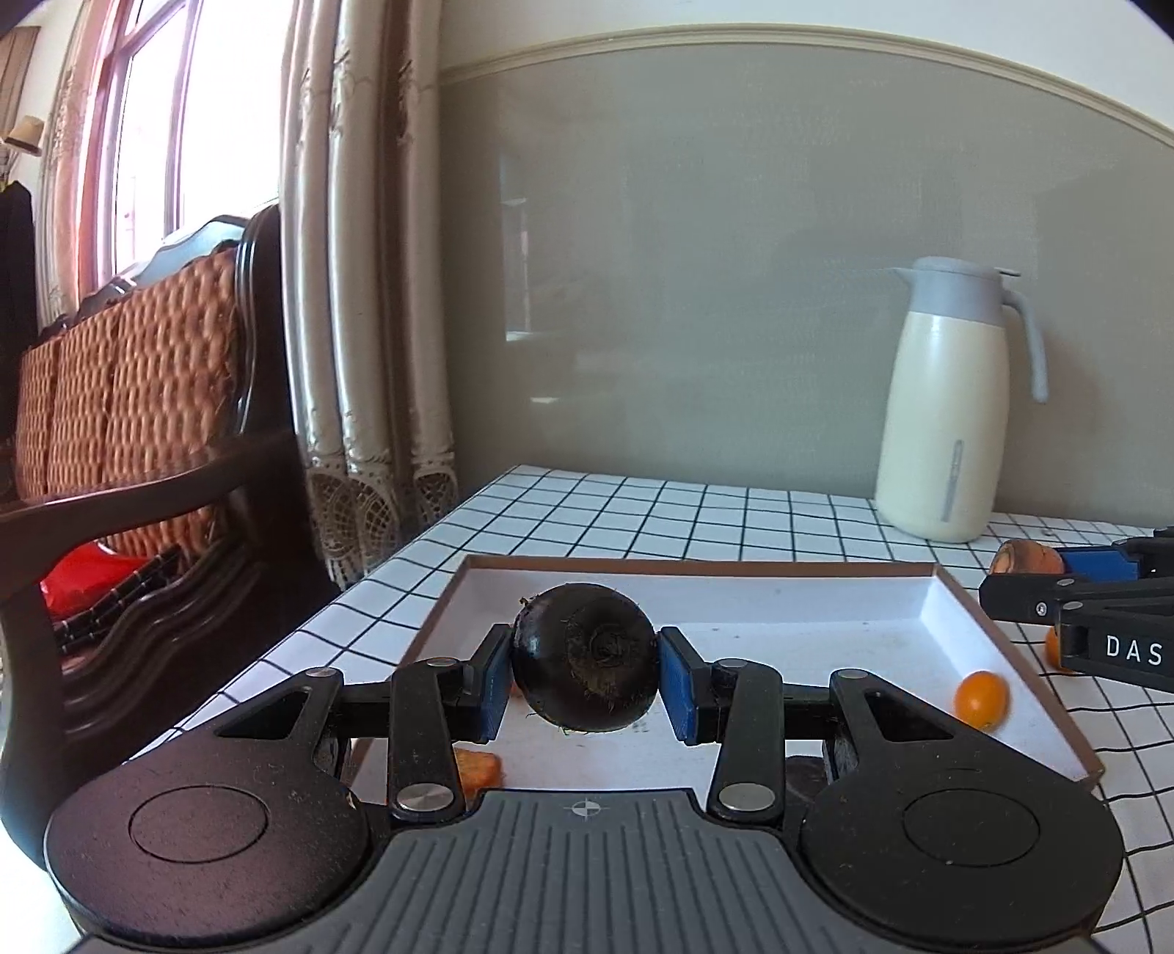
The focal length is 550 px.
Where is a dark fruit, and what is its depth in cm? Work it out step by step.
Pixel: (585, 643)
Endpoints: (585, 583), (585, 731)
Size in pixels = 731 - 583 = 148 px
Actual size ~ 3.8 cm
Distance from the camera = focal length * actual size / size in pixels = 550 * 3.8 / 148 = 14.1 cm
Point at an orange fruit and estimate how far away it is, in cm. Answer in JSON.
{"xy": [984, 693], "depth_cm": 22.8}
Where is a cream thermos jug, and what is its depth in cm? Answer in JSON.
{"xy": [952, 372], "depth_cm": 40.4}
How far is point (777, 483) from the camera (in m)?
0.618
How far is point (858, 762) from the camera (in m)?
0.065
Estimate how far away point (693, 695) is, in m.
0.101
